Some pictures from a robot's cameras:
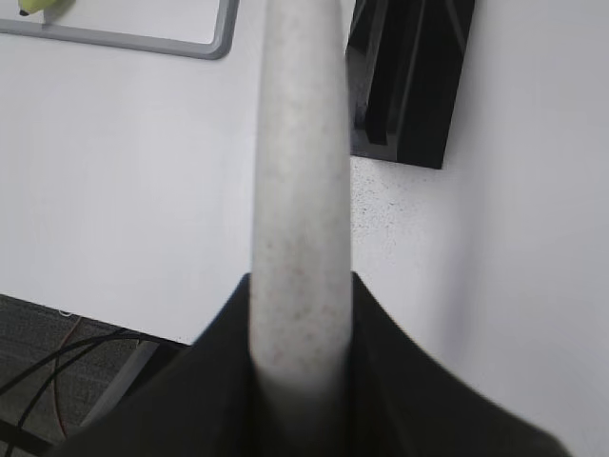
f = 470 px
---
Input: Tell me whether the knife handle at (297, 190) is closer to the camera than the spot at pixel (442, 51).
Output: yes
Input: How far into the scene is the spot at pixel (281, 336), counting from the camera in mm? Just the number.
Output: 87
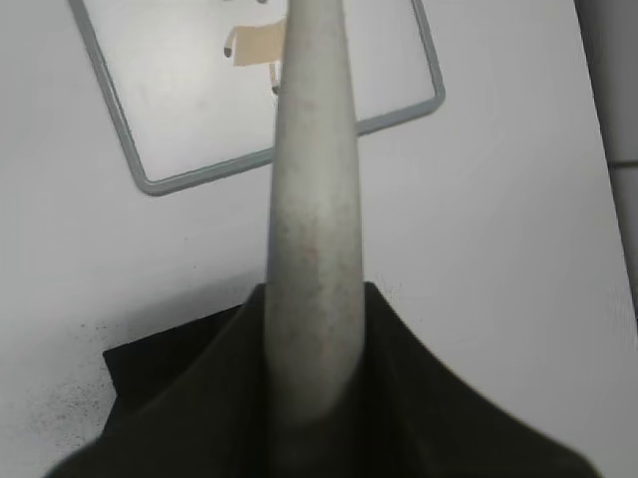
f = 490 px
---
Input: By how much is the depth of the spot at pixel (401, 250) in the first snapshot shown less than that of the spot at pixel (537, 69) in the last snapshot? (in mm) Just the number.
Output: 49
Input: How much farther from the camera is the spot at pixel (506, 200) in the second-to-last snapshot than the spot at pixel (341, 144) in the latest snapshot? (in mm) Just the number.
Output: 215
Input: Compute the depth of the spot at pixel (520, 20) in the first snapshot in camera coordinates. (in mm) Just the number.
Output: 304
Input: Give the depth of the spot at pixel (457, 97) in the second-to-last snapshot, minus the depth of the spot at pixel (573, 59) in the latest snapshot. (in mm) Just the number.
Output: -61
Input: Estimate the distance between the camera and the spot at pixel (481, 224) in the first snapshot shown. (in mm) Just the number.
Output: 309
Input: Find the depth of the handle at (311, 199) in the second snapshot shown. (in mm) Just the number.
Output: 88
